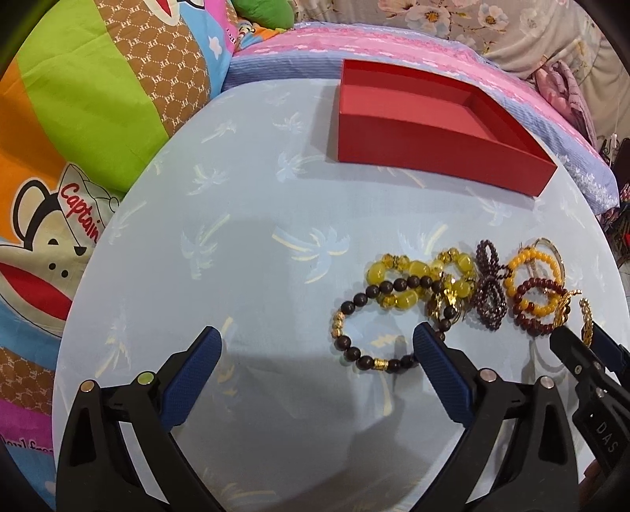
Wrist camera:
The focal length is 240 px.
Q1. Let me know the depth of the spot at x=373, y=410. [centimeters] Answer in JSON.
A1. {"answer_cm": 10}

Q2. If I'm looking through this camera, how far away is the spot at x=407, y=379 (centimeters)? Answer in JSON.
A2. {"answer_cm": 11}

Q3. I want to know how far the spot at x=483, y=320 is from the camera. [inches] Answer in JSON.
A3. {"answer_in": 5}

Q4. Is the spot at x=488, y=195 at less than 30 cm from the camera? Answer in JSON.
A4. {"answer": true}

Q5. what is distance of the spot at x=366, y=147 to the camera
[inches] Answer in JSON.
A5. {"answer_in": 7}

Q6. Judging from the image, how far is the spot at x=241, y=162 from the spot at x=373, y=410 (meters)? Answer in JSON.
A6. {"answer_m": 0.22}

